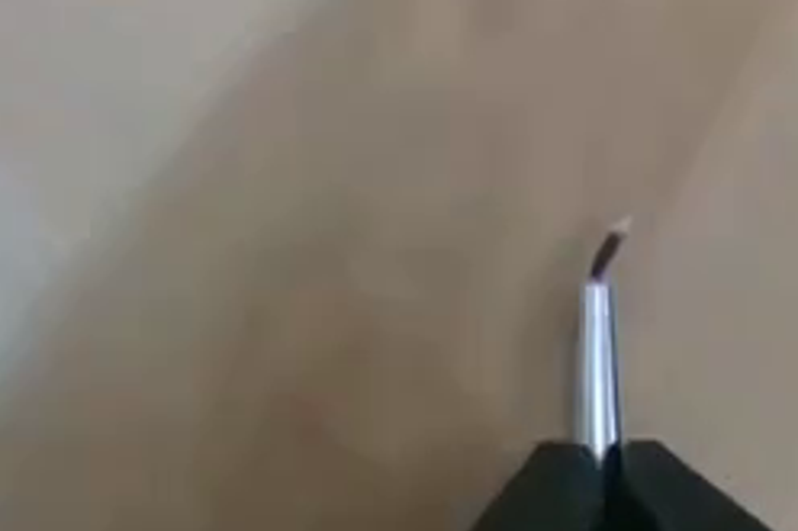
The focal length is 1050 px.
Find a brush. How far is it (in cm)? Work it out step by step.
Location: (596, 352)
Endpoints: (596, 455), (603, 239)
Size in pixels = √((603 − 596)² + (455 − 239)²) = 216 px
Real size ≈ 2.1 cm
Depth = focal length × real size ÷ size in pixels = 1050 × 2.1 ÷ 216 = 10.2 cm
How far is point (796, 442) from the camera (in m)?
0.108
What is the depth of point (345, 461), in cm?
9.5
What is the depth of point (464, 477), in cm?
9.8
